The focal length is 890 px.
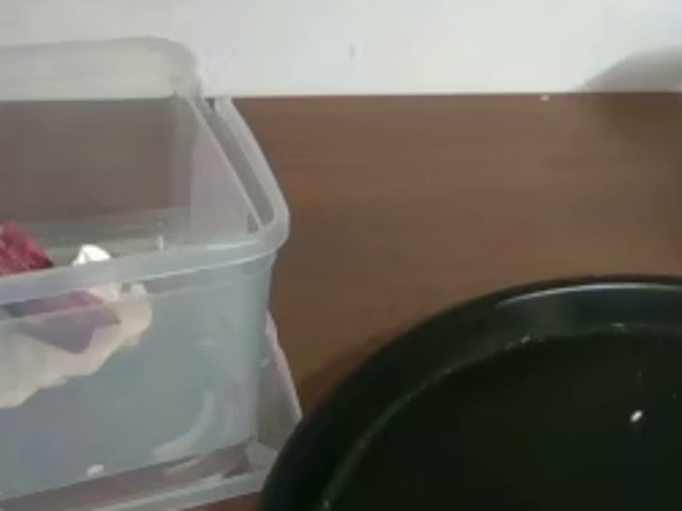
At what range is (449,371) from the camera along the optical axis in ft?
1.233

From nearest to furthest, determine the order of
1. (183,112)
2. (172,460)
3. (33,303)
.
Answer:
(33,303) → (172,460) → (183,112)

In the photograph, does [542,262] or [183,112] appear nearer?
[183,112]

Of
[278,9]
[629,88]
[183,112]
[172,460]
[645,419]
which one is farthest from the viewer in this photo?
[629,88]

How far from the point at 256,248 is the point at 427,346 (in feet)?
0.415

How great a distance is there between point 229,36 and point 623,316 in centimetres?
33.5

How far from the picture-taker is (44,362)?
0.264 m

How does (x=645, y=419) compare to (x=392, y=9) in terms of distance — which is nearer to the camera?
(x=645, y=419)

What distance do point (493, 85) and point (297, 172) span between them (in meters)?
0.199

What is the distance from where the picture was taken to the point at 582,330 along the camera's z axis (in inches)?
15.81

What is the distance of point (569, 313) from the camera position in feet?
1.318

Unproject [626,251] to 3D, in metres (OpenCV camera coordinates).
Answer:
(0.156, -0.003, 0.479)

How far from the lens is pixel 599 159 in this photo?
572 millimetres

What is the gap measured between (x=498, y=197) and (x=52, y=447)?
1.024 ft

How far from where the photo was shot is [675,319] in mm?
407

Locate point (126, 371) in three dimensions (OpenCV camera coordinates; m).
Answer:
(-0.067, 0.036, 0.280)

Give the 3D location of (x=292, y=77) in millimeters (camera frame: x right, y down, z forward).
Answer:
(-34, -127, 624)

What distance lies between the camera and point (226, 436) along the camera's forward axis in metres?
0.322

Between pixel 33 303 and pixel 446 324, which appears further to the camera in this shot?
pixel 446 324

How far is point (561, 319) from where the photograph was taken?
15.76 inches

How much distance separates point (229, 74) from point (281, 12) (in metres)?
0.057

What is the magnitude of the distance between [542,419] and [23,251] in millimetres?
227

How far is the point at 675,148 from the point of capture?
1.953 feet
